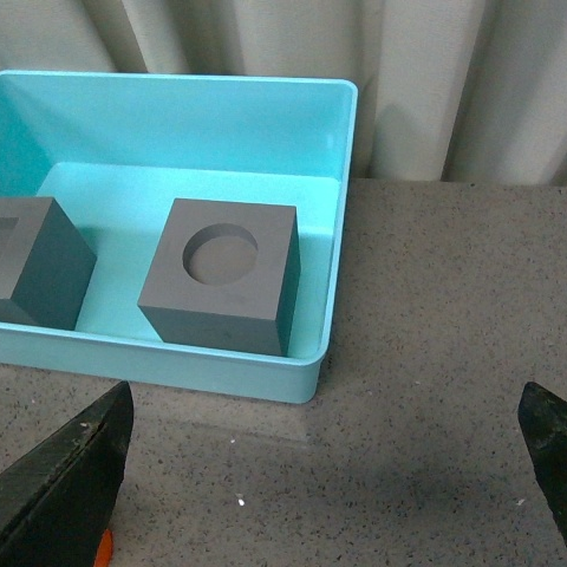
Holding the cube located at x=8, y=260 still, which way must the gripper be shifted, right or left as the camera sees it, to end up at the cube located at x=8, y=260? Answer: left
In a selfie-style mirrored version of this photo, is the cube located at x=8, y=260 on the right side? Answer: yes
